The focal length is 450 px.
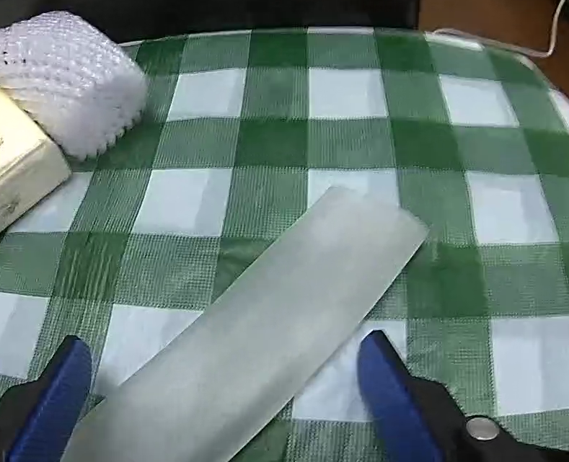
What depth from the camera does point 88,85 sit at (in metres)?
0.148

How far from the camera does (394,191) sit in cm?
15.4

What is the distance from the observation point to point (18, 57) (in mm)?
156

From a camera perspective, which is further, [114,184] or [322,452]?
[114,184]

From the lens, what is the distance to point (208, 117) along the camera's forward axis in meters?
0.179

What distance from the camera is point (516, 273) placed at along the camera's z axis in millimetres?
133

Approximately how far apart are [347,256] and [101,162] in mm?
106

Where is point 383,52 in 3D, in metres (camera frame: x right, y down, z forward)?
(0.049, -0.084, 0.195)

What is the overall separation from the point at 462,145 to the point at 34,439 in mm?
169

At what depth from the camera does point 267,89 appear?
7.29 inches

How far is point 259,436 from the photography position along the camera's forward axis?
11.1cm

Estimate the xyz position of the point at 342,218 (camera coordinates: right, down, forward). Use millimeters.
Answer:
(19, -4, 149)

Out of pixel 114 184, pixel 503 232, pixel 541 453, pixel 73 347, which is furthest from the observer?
pixel 114 184

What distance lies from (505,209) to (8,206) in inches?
7.36

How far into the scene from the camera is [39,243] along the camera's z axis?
0.488ft

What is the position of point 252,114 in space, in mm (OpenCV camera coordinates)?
(-12, -48, 178)

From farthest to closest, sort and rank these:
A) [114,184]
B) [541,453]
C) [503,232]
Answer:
[114,184] > [503,232] > [541,453]

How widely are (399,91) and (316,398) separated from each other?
13.0 cm

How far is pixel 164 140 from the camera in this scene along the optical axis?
173 millimetres

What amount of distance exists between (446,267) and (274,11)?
14.8cm

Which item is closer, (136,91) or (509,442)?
(509,442)

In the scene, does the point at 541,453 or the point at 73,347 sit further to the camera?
the point at 73,347

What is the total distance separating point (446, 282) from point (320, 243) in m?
0.043
